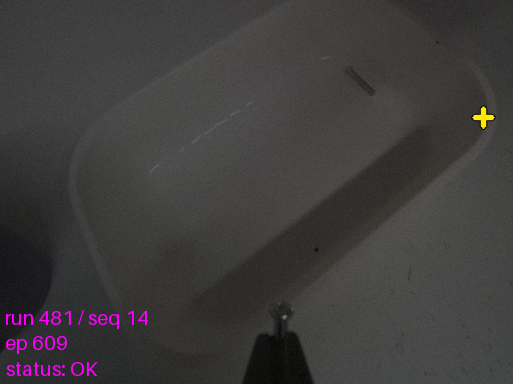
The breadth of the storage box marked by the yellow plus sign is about 16.8 cm.
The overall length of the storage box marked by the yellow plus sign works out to 24.3 cm.
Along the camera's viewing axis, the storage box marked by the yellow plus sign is 18.8 cm out.
